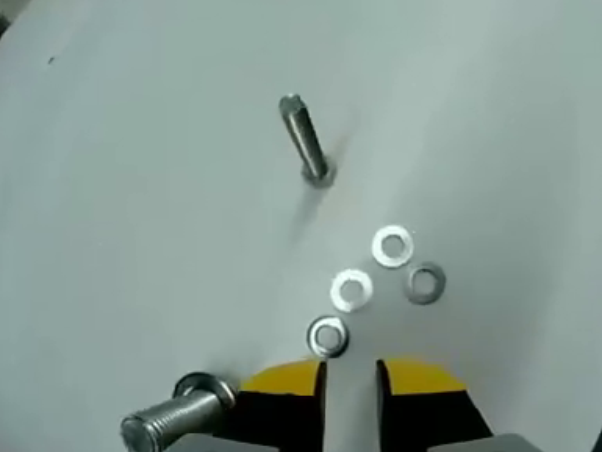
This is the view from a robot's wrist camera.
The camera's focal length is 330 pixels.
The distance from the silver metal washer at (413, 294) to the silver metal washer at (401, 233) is 1 inch.
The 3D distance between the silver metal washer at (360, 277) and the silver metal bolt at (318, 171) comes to 2 inches.
